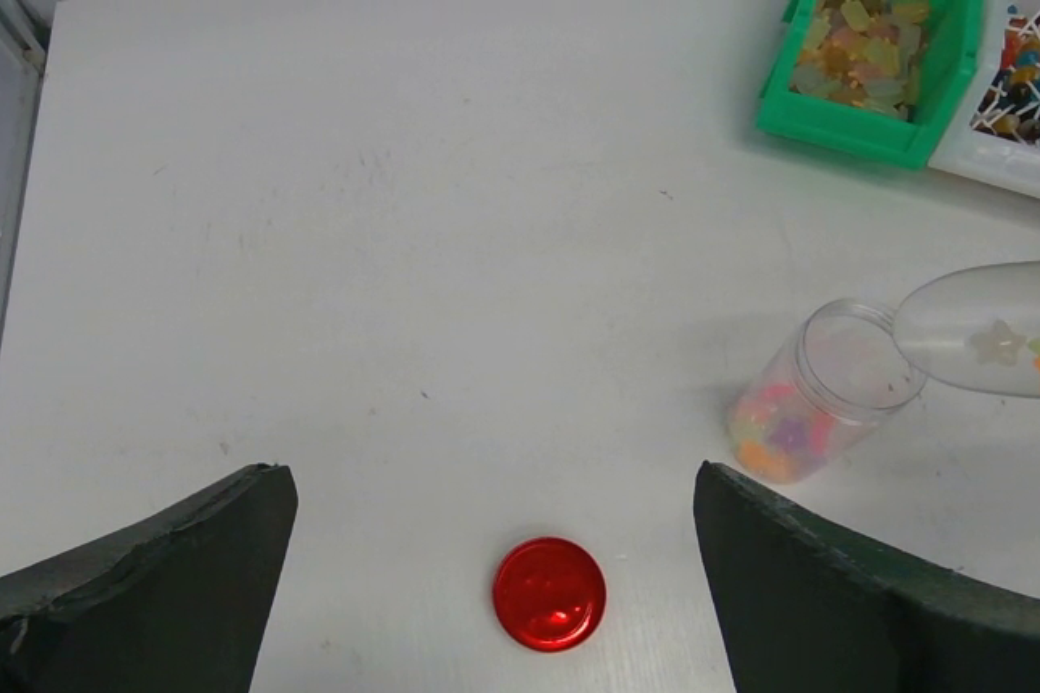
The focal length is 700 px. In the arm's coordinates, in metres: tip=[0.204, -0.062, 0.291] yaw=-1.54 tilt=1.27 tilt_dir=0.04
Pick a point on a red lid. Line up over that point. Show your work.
Red lid: at (550, 584)
Where the gripper would land: (503, 606)
Error right in the image ≈ 0.026 m
Error up in the image ≈ 0.012 m
Image right, in the arm's axes = (cos(yaw), sin(yaw)) = (cos(-1.54), sin(-1.54)) = (0.031, -1.000)
Image up, in the arm's axes = (-sin(yaw), cos(yaw)) = (1.000, 0.031)
Move = error right × image right + error up × image up = 0.026 × (0.031, -1.000) + 0.012 × (1.000, 0.031) = (0.013, -0.026) m
Goal = tip + move = (0.204, -0.062) + (0.013, -0.026) = (0.217, -0.088) m
Distance to move = √(0.013² + (-0.026)²) = 0.029 m
Lined up already (within 0.02 m)? 0.029 ≥ 0.02, so no
